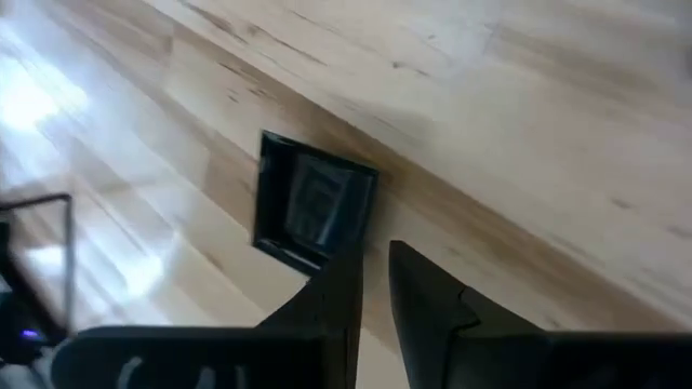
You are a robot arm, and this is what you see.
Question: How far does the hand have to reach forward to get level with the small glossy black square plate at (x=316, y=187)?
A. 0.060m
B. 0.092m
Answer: A

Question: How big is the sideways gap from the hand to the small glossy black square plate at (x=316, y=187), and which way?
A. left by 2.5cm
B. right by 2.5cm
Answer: A

